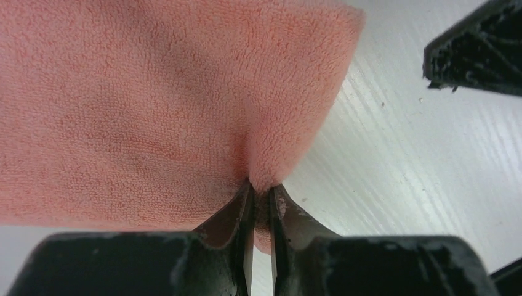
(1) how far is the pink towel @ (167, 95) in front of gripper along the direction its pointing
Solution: approximately 1.4 centimetres
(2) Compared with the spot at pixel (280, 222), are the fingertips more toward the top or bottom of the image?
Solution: top
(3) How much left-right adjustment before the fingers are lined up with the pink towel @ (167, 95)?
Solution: left 4.2 centimetres
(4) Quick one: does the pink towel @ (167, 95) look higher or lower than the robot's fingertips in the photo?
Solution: higher
